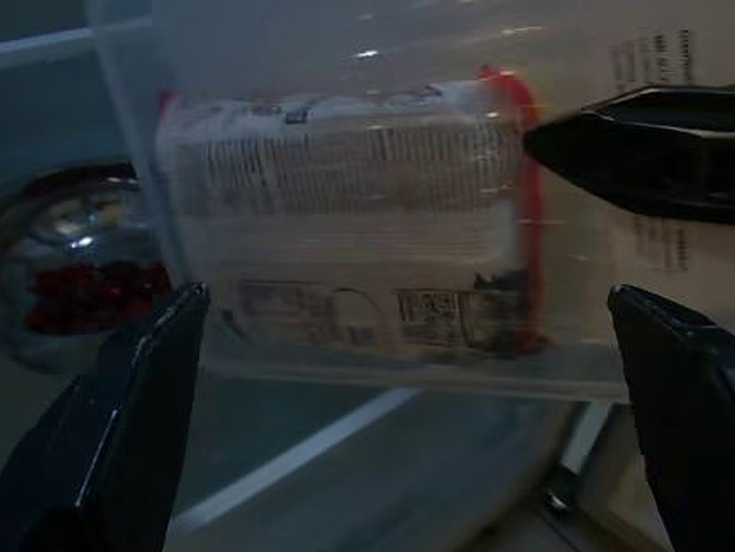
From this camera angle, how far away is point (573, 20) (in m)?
0.156

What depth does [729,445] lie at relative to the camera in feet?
0.242

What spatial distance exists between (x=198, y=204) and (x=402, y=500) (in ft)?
1.303

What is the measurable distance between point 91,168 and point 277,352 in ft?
0.882

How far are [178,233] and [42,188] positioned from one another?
0.242m

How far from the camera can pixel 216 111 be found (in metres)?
0.204

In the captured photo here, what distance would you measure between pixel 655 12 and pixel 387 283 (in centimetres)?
10.0

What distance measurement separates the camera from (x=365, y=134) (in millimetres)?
179

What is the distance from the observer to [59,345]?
0.353m

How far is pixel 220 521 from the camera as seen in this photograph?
0.351m

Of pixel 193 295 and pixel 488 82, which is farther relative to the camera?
pixel 488 82

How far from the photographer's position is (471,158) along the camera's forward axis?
0.170 meters

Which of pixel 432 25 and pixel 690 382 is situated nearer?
pixel 690 382

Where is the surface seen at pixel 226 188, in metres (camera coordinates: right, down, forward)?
(-0.043, -0.027, 0.204)

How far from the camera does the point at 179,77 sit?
0.715 ft

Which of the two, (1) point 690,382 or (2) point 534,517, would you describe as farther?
(2) point 534,517

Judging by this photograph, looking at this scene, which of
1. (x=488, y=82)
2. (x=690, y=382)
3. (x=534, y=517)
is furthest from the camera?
(x=534, y=517)

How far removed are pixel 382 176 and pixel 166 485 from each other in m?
0.115

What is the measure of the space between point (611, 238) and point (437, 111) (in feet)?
0.179

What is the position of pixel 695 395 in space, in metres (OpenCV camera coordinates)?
(0.040, 0.014, 0.081)

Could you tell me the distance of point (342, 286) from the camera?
0.205 m

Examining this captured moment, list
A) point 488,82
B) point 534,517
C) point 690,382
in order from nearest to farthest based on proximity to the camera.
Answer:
point 690,382
point 488,82
point 534,517

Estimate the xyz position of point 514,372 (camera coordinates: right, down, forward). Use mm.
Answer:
(44, 29, 202)
